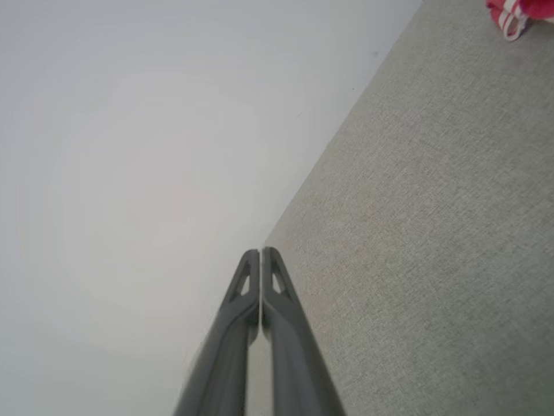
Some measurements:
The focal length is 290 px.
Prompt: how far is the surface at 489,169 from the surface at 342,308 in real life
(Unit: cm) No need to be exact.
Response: 14 cm

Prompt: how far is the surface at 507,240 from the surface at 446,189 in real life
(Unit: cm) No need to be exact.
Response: 5 cm

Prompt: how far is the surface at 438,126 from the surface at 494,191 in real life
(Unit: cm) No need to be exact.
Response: 8 cm

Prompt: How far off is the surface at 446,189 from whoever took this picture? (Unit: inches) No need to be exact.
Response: 8 in

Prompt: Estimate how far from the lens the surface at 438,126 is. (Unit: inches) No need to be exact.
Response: 9 in

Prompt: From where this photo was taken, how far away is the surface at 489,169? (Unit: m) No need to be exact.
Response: 0.17 m

